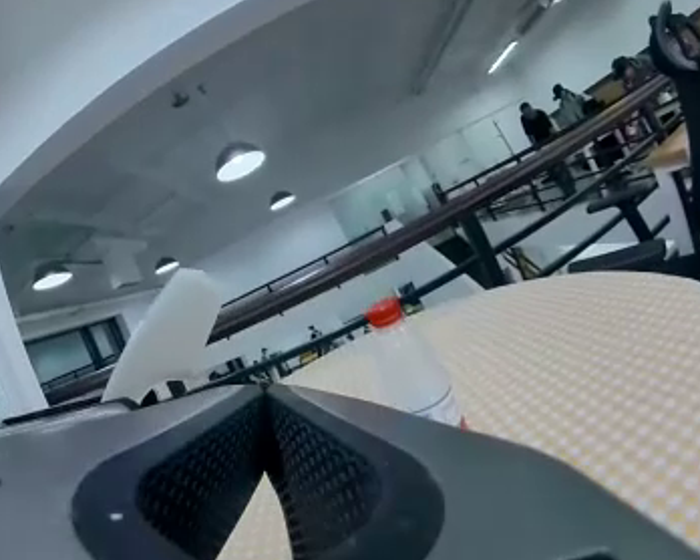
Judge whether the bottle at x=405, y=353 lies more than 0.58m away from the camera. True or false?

false

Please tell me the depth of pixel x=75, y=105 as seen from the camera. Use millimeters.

around 891mm

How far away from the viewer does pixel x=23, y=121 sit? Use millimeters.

around 871mm

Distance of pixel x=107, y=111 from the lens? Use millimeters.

around 1006mm

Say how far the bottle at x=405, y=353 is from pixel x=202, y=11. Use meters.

around 1.512m

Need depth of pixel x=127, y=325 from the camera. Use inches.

around 173.6in

